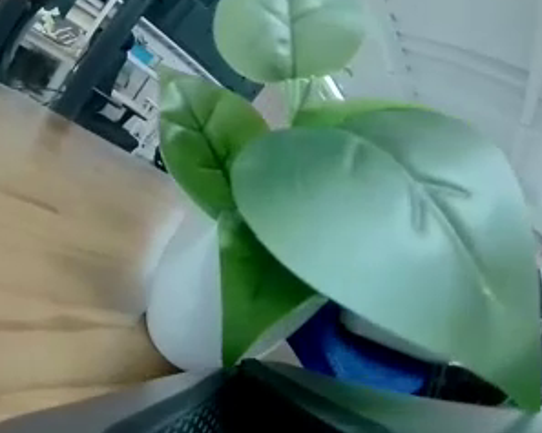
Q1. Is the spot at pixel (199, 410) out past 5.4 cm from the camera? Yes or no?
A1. yes

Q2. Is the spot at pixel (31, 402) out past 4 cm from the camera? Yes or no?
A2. yes

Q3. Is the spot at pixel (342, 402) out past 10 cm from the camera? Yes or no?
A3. no

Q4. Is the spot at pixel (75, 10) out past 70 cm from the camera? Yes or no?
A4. yes

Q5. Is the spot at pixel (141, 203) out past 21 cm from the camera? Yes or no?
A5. yes

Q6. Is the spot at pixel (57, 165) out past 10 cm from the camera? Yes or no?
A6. yes

